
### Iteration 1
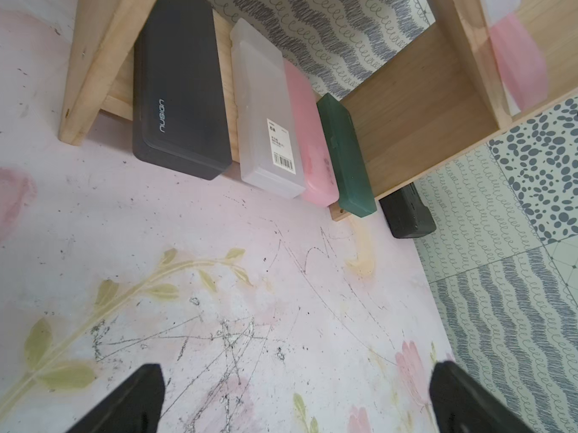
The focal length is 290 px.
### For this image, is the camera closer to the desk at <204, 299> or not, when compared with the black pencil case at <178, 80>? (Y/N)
N

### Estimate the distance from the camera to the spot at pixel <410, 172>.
0.425 meters

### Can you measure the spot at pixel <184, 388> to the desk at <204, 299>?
0.069 meters

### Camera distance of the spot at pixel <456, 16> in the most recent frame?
0.214 meters


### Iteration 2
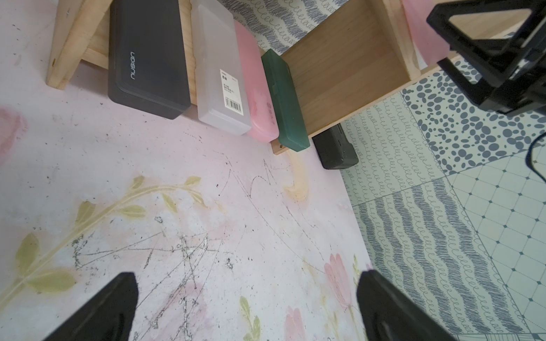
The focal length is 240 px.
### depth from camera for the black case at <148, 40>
0.204 meters

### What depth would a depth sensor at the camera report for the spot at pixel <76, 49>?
0.176 meters

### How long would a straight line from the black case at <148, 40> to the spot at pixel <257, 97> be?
0.180 meters

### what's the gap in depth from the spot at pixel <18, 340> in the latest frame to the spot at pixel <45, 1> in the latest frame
0.074 meters

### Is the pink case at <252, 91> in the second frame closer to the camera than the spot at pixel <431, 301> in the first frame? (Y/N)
Y

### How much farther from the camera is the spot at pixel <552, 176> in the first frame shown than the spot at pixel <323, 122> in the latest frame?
0.221 meters

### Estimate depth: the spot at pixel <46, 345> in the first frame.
0.182 meters

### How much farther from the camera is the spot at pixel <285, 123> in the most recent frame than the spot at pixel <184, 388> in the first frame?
0.177 meters

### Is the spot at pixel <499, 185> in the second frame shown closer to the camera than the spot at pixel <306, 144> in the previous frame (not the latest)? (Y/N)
N

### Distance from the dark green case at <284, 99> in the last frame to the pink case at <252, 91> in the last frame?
0.096 meters

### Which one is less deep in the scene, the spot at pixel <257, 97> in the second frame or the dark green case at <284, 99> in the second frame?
the spot at pixel <257, 97> in the second frame

